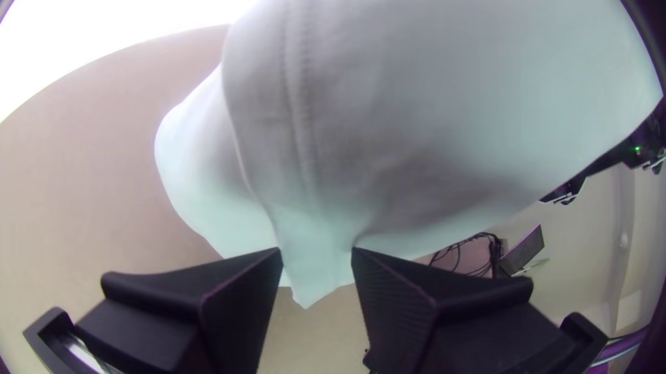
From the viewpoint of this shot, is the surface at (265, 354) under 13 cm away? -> no
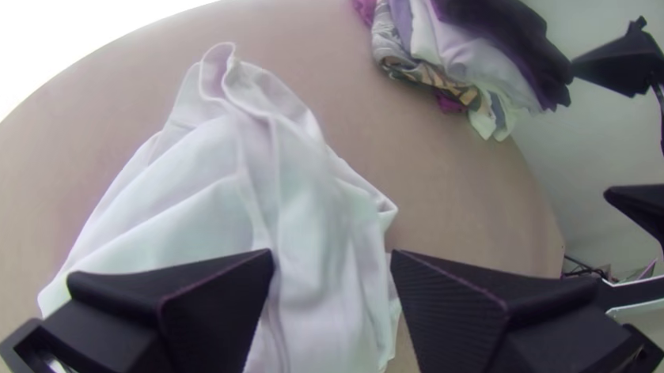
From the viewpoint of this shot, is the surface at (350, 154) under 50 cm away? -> yes
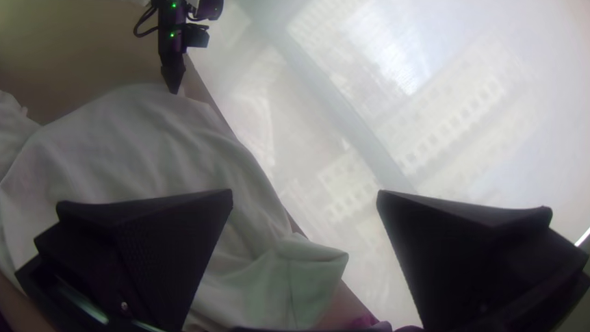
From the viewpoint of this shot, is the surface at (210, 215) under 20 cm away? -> yes
